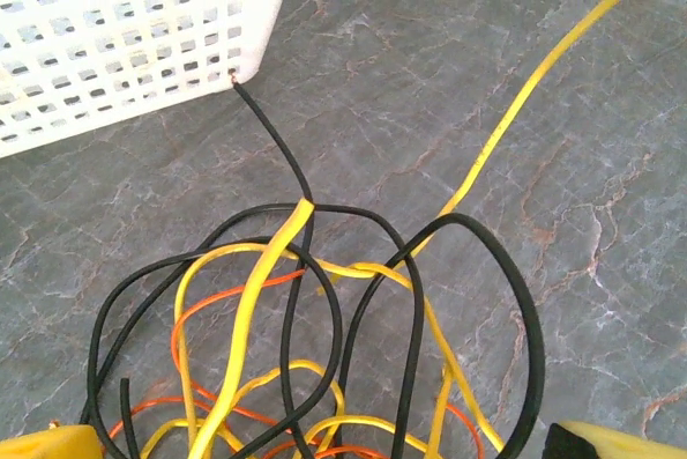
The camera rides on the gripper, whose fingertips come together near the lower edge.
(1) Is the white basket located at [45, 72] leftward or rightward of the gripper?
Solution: Left
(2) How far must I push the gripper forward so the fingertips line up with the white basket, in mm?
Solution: 113mm
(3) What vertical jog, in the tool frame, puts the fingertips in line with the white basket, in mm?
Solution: 68mm up
